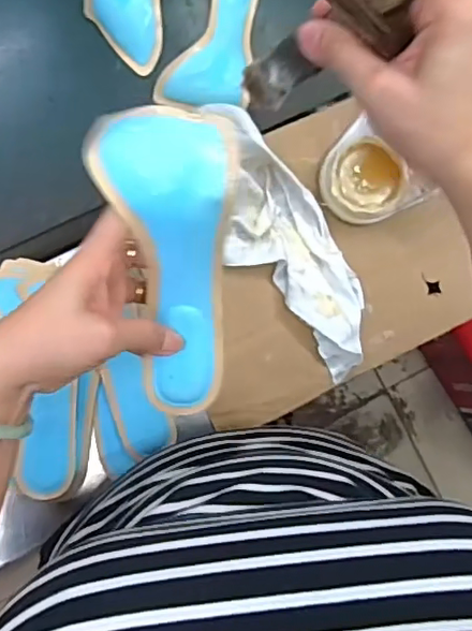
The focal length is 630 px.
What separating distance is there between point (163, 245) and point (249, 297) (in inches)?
9.72

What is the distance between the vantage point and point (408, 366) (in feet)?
4.579

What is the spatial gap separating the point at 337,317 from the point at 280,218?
109 mm

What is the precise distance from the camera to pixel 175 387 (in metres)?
0.400

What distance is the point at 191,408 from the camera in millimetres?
412

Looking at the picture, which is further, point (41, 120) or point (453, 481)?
point (453, 481)

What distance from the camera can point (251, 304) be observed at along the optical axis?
0.597m

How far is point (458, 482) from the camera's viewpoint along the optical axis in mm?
1381

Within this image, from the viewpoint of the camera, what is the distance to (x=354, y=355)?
58.2 centimetres

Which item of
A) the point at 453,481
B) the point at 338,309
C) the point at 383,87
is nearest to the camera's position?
the point at 383,87

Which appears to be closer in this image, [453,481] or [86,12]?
[86,12]

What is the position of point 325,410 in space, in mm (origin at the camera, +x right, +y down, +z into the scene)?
(197, 207, 1393)

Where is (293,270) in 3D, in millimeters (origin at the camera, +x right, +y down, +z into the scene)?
(53, -42, 580)

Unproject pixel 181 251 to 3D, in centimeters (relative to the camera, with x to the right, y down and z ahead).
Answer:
(-3.1, -3.7, 35.9)

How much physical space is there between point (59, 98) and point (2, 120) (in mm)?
60

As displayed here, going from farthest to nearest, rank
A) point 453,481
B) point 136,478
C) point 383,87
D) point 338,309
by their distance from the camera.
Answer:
1. point 453,481
2. point 338,309
3. point 136,478
4. point 383,87

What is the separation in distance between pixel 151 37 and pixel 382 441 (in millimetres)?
1062

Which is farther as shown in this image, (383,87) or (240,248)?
(240,248)

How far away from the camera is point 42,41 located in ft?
2.031

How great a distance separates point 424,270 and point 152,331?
0.337 m

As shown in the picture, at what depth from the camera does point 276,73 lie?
1.151 feet

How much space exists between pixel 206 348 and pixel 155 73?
13.95 inches

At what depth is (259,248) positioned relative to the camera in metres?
0.582
